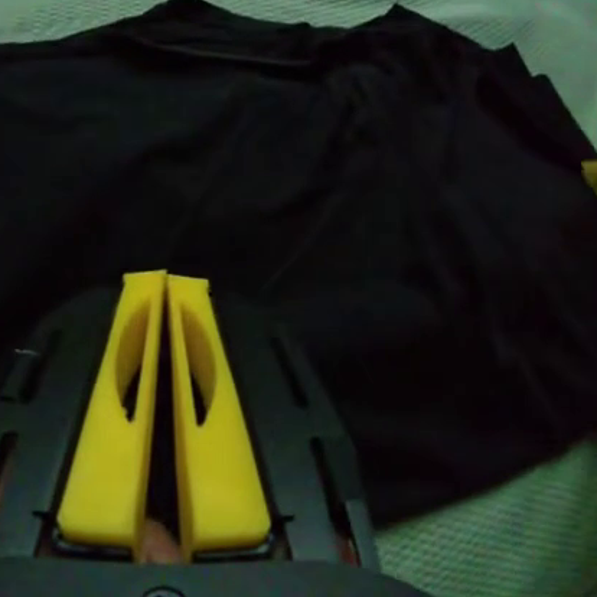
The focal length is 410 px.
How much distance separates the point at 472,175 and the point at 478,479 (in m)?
0.206

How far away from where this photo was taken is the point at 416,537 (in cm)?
22.4

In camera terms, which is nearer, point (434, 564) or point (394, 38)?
point (434, 564)

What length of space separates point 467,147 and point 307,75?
0.427 ft

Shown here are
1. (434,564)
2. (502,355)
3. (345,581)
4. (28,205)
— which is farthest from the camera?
(502,355)

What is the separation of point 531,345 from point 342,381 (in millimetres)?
163

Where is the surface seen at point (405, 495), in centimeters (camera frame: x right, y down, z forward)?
(7.0, 11.5, 22.8)

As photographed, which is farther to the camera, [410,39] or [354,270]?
[410,39]

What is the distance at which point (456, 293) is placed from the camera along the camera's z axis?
25.8 centimetres

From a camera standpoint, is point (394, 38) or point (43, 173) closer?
point (43, 173)

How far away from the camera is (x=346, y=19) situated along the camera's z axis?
311 millimetres

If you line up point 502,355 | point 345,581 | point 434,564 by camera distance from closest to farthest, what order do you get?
point 345,581
point 434,564
point 502,355

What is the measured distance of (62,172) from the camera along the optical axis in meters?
0.198

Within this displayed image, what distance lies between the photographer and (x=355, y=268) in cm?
24.3

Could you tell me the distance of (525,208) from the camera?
29.8 cm

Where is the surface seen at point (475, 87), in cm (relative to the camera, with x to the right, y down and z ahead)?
(16.4, -17.7, 32.0)

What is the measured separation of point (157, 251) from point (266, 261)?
0.061 m

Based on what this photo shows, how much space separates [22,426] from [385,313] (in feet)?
0.672

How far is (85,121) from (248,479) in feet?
0.759

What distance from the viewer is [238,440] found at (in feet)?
0.256

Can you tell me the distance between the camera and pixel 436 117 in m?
0.289

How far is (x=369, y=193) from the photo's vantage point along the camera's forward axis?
254mm

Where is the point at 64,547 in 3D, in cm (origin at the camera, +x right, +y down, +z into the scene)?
(-3.7, 4.4, 5.3)
